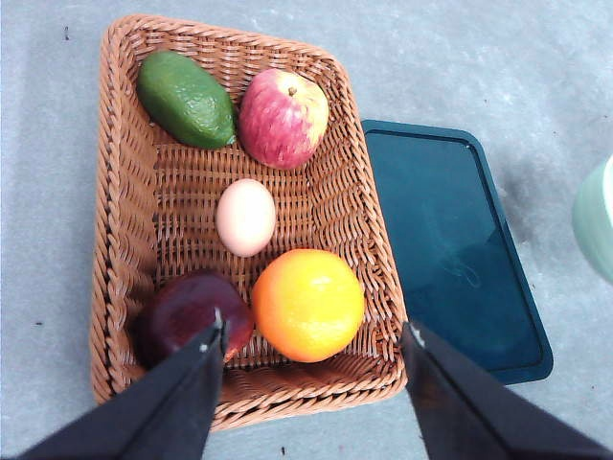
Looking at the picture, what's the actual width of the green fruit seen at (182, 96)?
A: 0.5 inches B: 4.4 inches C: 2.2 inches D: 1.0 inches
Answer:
C
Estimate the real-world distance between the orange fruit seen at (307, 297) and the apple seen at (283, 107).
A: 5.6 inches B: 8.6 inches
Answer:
A
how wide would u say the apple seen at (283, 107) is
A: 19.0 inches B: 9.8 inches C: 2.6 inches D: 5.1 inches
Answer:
C
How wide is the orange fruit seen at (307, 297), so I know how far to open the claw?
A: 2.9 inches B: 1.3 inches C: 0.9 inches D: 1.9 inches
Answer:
A
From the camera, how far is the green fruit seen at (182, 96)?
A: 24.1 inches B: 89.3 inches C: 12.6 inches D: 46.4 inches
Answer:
C
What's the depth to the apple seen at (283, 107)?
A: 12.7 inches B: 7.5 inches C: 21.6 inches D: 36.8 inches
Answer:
A
